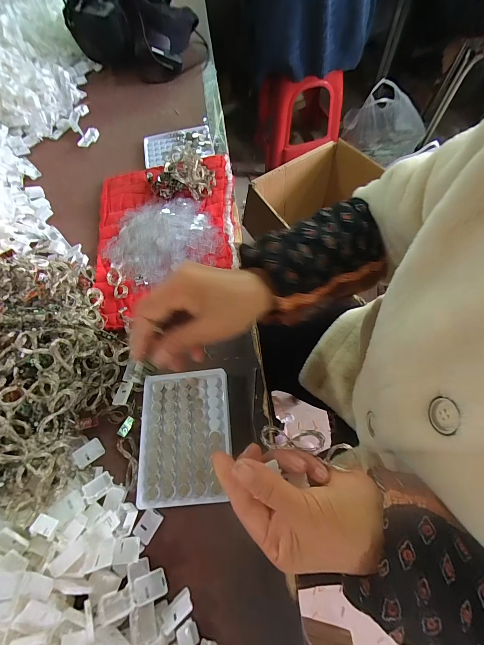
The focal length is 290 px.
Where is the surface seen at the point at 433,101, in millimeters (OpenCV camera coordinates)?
(1037, -1197, 1490)

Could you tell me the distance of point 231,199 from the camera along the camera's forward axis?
0.475m

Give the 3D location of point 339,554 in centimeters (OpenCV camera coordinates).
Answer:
(6.6, 15.5, 20.0)

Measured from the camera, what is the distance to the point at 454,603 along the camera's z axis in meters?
0.184

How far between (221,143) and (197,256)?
10.88 inches

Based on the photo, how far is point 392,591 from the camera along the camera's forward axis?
0.182 meters

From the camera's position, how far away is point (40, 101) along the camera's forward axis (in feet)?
1.938

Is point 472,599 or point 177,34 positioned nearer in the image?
point 472,599

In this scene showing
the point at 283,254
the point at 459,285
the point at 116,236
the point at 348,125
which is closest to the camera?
the point at 459,285

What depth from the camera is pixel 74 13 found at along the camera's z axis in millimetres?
616

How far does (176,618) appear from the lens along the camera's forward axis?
25.9 centimetres

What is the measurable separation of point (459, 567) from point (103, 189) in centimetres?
63.3

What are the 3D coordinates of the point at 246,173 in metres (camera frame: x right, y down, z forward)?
(0.026, -0.848, 1.586)

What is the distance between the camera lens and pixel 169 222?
0.437 m

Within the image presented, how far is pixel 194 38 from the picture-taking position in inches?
28.50

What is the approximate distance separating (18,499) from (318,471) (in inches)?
10.78

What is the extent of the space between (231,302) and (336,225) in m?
0.147

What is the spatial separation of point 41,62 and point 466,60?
164.4 centimetres

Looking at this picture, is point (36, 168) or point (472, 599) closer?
point (472, 599)

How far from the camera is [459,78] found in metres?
1.214

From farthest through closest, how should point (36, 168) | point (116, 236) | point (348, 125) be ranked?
1. point (348, 125)
2. point (36, 168)
3. point (116, 236)

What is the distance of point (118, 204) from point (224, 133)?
25.9 cm

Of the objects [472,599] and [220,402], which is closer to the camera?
[472,599]
